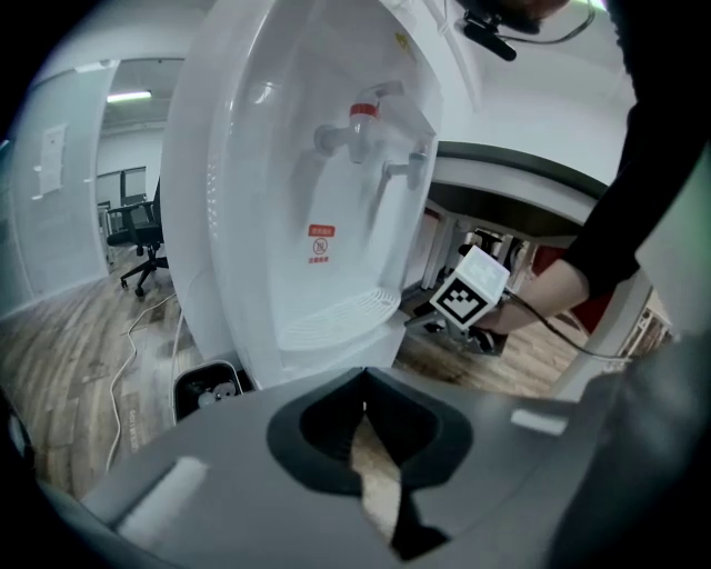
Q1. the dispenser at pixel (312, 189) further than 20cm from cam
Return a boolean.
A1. False

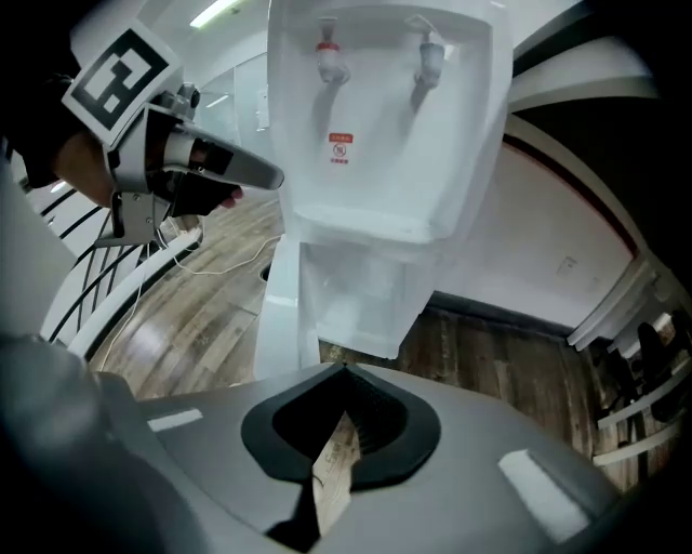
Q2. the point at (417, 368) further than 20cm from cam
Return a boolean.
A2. True

